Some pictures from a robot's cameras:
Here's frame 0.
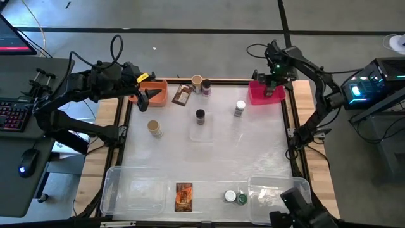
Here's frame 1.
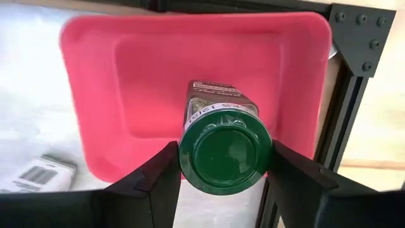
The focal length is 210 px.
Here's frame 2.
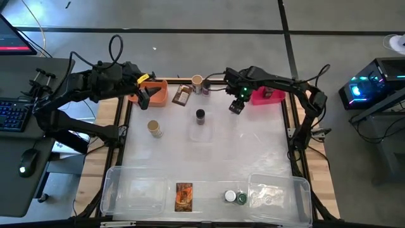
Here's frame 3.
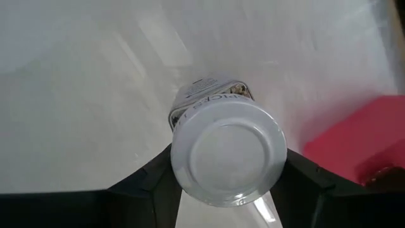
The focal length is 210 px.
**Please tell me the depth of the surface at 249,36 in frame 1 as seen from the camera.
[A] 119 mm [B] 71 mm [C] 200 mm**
[C] 200 mm

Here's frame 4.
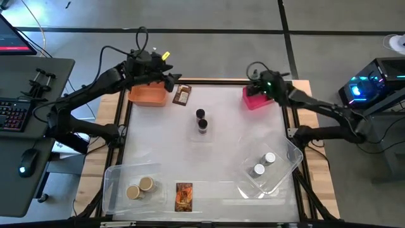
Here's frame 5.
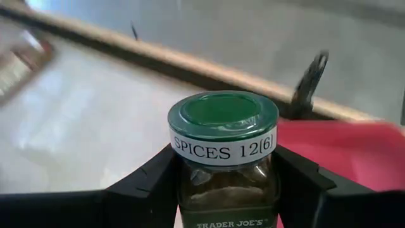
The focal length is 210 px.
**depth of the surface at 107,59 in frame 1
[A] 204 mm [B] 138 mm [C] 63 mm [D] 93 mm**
[A] 204 mm

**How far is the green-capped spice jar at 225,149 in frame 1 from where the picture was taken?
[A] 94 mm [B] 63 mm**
[A] 94 mm

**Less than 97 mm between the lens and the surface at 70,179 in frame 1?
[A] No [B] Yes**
[A] No

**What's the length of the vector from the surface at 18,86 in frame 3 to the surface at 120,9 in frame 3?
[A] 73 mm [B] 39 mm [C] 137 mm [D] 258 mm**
[C] 137 mm

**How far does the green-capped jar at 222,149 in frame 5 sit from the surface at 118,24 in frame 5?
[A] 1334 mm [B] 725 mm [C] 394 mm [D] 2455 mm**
[A] 1334 mm

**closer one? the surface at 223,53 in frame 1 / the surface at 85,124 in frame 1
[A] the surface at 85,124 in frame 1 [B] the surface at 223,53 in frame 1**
[A] the surface at 85,124 in frame 1

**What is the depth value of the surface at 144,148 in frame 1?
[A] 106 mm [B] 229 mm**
[B] 229 mm

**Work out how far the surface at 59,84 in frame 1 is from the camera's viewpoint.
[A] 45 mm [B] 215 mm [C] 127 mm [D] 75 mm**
[B] 215 mm

